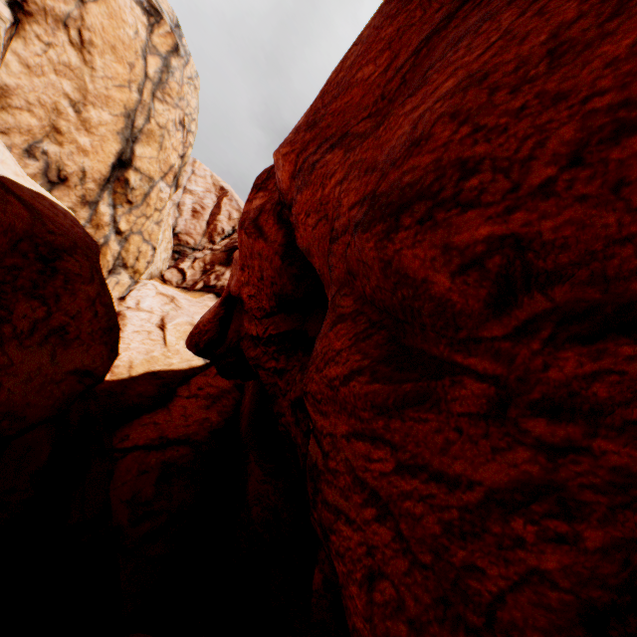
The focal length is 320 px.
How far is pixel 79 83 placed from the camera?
14109 mm

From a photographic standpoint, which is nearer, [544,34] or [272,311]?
[544,34]

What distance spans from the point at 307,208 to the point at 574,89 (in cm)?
286

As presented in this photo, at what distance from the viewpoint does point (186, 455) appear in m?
16.5

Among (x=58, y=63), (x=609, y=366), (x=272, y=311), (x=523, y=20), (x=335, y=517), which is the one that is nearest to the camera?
(x=609, y=366)

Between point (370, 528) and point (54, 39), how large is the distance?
1946 cm

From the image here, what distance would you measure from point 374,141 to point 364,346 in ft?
6.61

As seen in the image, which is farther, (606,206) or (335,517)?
(335,517)

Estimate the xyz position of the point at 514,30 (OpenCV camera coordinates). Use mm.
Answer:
(1414, -2083, 2303)

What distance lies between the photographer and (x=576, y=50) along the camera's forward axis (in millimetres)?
1933

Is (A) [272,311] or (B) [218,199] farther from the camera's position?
(B) [218,199]

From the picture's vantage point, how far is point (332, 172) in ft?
12.2

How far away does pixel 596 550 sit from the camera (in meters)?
1.78

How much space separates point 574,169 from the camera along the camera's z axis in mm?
1754

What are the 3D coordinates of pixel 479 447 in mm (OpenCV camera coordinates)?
(1159, 930, 2297)

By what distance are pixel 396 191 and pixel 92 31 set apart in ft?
62.9

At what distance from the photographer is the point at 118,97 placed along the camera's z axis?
1592 cm

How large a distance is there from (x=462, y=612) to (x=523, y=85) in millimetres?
3561

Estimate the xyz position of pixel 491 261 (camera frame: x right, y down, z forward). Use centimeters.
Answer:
(103, -34, 189)

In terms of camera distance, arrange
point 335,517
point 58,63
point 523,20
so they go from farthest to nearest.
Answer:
point 58,63 > point 335,517 > point 523,20

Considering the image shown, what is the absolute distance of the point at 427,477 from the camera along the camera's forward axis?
8.43ft

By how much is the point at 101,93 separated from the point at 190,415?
16665 millimetres

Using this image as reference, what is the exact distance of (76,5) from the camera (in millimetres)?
12852
